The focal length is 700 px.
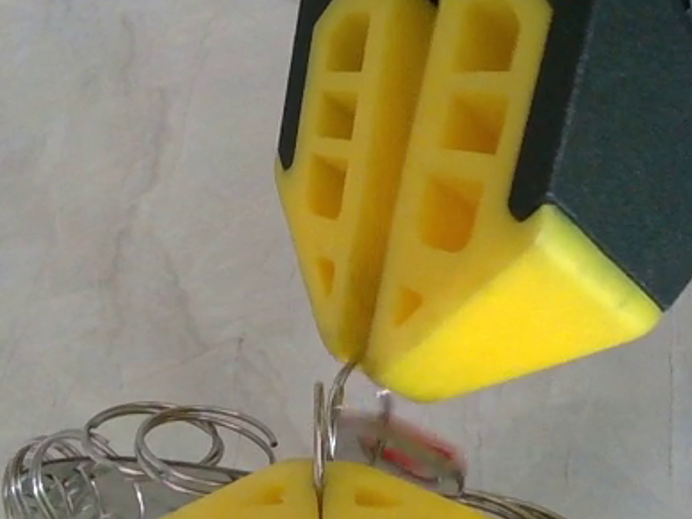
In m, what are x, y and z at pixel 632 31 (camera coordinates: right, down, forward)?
(0.034, -0.027, 0.083)

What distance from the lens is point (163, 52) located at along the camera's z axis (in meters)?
0.466

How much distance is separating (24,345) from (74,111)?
0.172m

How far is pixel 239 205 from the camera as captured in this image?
37.7 cm

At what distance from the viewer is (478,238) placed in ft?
0.294

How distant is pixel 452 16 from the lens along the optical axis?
9.6 cm

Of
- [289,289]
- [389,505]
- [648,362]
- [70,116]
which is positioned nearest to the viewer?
[389,505]

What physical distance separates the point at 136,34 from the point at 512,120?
45.2 cm

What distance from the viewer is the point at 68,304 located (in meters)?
0.346

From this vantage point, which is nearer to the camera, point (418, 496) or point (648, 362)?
point (418, 496)

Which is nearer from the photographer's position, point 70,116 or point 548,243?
point 548,243

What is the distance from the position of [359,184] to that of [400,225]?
11mm

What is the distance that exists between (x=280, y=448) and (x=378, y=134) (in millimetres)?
212

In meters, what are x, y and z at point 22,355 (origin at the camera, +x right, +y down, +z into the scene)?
(-0.155, 0.046, 0.329)

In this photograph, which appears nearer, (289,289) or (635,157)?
(635,157)

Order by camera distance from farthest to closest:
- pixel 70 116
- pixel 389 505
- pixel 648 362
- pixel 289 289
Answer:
pixel 70 116
pixel 289 289
pixel 648 362
pixel 389 505

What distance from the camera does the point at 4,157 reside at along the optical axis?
0.415 meters

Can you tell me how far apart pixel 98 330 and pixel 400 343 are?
10.56 inches

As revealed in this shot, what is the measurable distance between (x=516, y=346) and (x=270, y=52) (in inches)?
15.52

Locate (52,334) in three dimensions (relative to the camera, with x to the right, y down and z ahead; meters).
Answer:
(-0.143, 0.036, 0.335)

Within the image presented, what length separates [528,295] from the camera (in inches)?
3.52

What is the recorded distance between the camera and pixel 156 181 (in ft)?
1.290

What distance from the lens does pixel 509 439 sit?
28.8 centimetres
